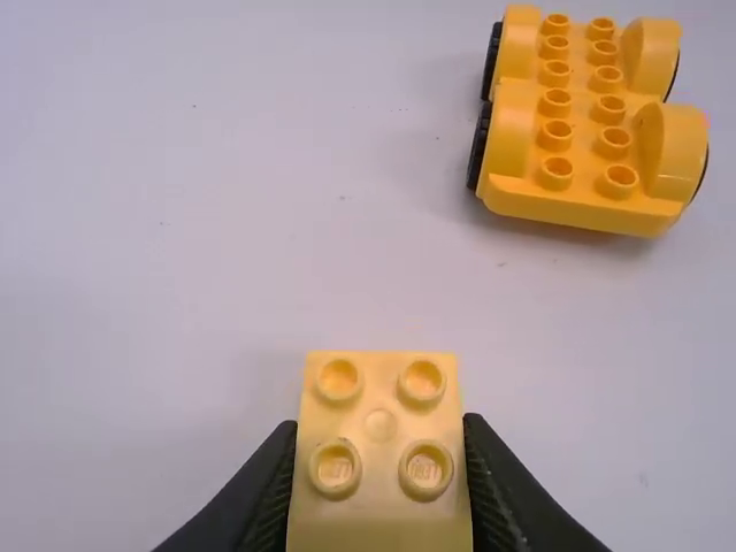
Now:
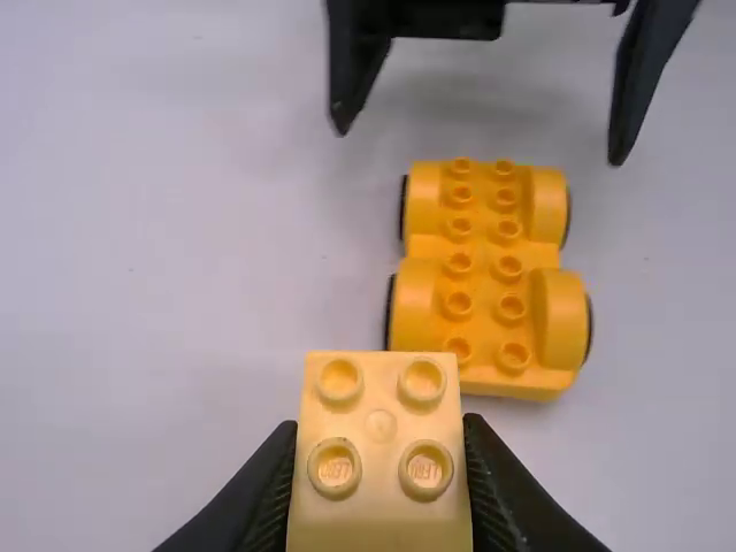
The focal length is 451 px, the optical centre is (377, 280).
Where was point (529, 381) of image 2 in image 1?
[634, 206]
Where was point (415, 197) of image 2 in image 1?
[510, 38]
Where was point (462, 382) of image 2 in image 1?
[561, 203]
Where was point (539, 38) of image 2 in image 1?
out of view
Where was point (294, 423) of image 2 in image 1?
on the gripper
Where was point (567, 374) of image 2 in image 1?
[676, 205]
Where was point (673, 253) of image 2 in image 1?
out of view
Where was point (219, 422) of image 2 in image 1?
[288, 241]
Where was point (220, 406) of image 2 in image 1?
[289, 228]
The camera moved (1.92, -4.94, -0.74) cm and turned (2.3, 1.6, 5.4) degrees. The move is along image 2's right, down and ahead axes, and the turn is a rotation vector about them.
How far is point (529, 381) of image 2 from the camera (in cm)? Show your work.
In image 1: (634, 206)
Lens distortion: small
Without the rotation = (634, 206) rotated by (-2.3, -1.6, -5.4) degrees = (609, 203)
Parallax in y = 203 − 381 = -178 px
Pixels from centre = 203 − 280 = -77 px
Depth = (focal length × move down − pixels from centre × move ahead) / parallax = (451 × (-4.94) − (-77) × (-0.74)) / (-178) = (-2227.94 − 56.98) / (-178) = -2284.92 / (-178) = 12.8 cm
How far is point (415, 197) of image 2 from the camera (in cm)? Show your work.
In image 1: (510, 38)
Lens distortion: small
Without the rotation = (510, 38) rotated by (-2.3, -1.6, -5.4) degrees = (472, 52)
Parallax in y = 52 − 197 = -145 px
Pixels from centre = 52 − 280 = -228 px
Depth = (focal length × move down − pixels from centre × move ahead) / parallax = (451 × (-4.94) − (-228) × (-0.74)) / (-145) = (-2227.94 − 168.72) / (-145) = -2396.66 / (-145) = 16.5 cm
